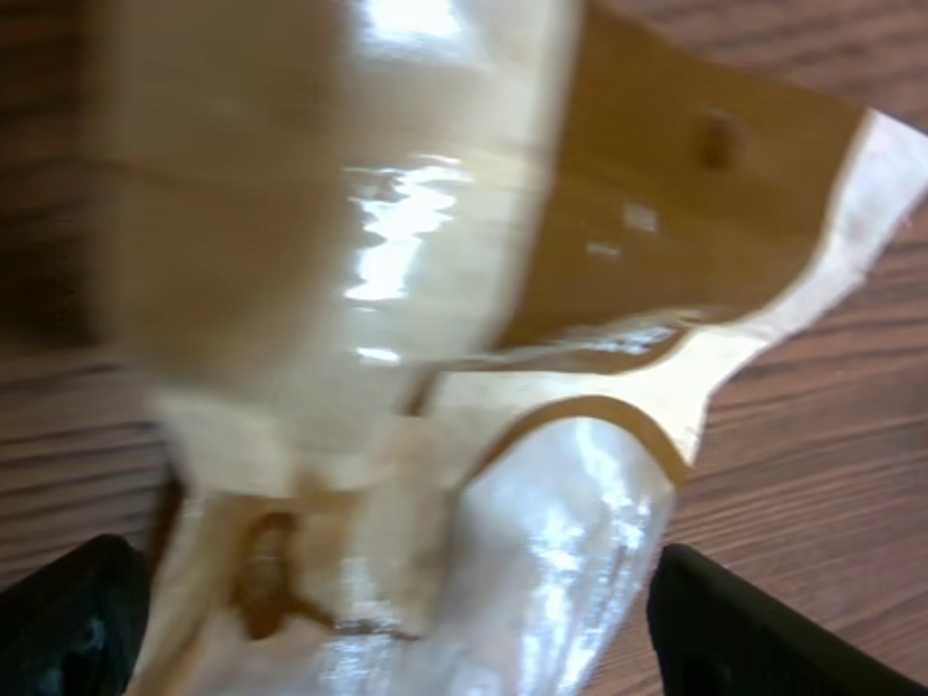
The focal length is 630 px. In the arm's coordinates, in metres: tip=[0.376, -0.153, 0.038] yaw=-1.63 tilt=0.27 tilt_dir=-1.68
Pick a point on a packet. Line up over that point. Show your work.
Packet: at (482, 221)
Going straight down, the gripper lands at: (332, 416)
Gap right in the picture ≈ 0.030 m
Gap up in the picture ≈ 0.041 m
Picture right, in the arm's axes = (cos(yaw), sin(yaw)) = (cos(-1.63), sin(-1.63)) = (-0.059, -0.998)
Picture up, in the arm's axes = (-sin(yaw), cos(yaw)) = (0.998, -0.059)
Move = gap right × picture right + gap up × picture up = 0.030 × (-0.059, -0.998) + 0.041 × (0.998, -0.059) = (0.039, -0.032) m
Goal = tip + move = (0.376, -0.153) + (0.039, -0.032) = (0.415, -0.185) m
Distance to move = √(0.039² + (-0.032)²) = 0.050 m
Lined up before moving (within 0.02 m)? 0.050 ≥ 0.02, so no
